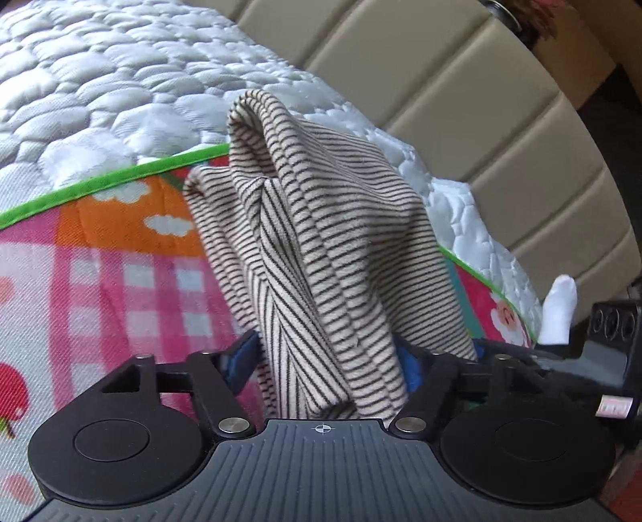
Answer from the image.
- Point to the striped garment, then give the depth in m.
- 321,248, 0.11 m
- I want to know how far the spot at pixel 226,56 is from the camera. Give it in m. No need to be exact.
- By my estimate, the spot at pixel 226,56 is 0.34 m from the camera.
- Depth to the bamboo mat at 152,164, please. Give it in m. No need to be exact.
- There isn't a bamboo mat in this view.
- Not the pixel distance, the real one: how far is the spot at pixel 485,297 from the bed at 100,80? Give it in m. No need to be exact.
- The estimated distance from the bed at 100,80 to the spot at pixel 485,297 is 0.50 m.
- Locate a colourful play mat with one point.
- 120,260
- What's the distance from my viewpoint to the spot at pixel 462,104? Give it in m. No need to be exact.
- The depth of the spot at pixel 462,104 is 0.43 m.
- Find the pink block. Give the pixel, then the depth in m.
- There isn't a pink block in this view.
